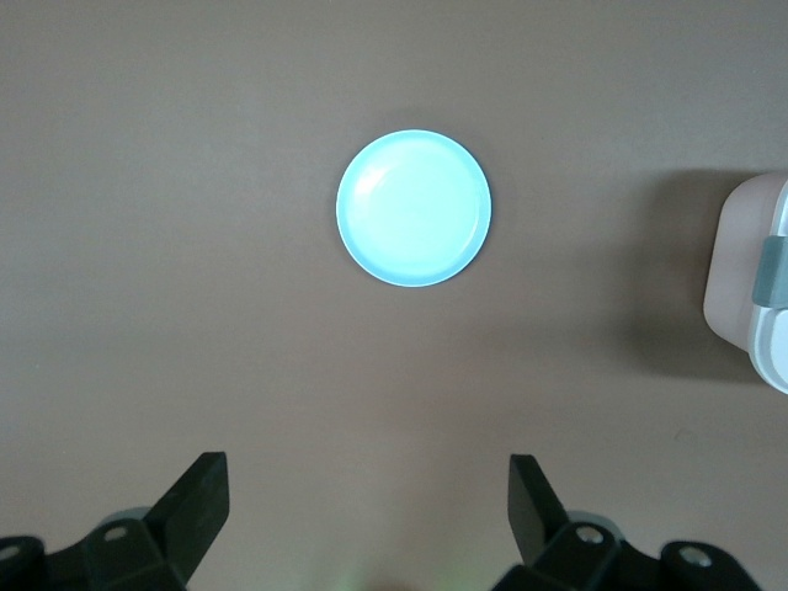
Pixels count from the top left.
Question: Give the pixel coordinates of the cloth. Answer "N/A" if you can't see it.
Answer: N/A

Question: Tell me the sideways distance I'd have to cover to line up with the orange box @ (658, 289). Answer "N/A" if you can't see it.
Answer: N/A

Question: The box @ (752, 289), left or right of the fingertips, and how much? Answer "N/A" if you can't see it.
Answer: About 13.5 inches to the right.

